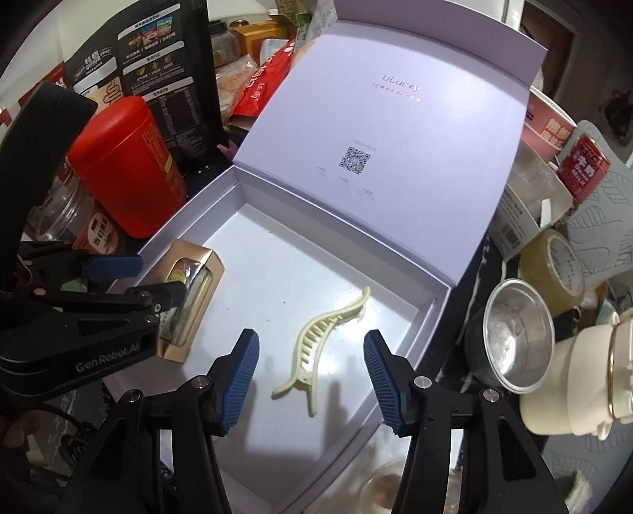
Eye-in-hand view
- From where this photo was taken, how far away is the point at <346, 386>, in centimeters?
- 18cm
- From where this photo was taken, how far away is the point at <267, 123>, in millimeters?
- 197mm
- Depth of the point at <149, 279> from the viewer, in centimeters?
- 19cm
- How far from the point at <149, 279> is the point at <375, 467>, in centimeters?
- 26cm
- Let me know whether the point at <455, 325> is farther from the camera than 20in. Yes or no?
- no
